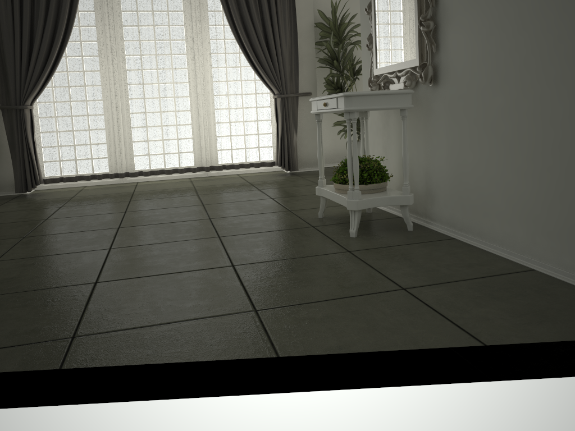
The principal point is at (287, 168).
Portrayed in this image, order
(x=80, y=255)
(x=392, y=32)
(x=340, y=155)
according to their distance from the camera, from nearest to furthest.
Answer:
1. (x=80, y=255)
2. (x=392, y=32)
3. (x=340, y=155)

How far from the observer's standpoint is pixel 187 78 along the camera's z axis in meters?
5.67

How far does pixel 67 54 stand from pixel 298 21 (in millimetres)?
2655

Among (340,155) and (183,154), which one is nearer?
(183,154)

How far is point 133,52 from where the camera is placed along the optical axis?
18.3 feet

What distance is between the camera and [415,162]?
3.05 metres

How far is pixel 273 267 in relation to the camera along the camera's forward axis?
7.50ft

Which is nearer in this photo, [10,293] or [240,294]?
[240,294]

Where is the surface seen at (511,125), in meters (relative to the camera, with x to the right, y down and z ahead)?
(0.99, -0.19, 2.19)

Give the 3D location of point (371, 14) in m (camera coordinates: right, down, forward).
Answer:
(0.57, -1.05, 3.37)

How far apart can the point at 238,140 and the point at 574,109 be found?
4366 millimetres

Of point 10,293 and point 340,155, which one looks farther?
point 340,155

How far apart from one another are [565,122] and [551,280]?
0.62m

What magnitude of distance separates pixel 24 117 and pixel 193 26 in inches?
80.6

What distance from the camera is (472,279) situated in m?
1.99

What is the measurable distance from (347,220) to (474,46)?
133 cm

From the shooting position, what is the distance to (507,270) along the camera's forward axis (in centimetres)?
208

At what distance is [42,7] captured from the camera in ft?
16.7

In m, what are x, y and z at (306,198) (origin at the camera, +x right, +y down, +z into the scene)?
(0.16, 0.25, 4.16)

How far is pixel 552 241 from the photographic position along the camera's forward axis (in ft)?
6.57

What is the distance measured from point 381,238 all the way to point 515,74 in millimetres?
1078

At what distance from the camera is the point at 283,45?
5751mm

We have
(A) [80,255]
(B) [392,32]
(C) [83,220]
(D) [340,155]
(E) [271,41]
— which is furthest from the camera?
(D) [340,155]
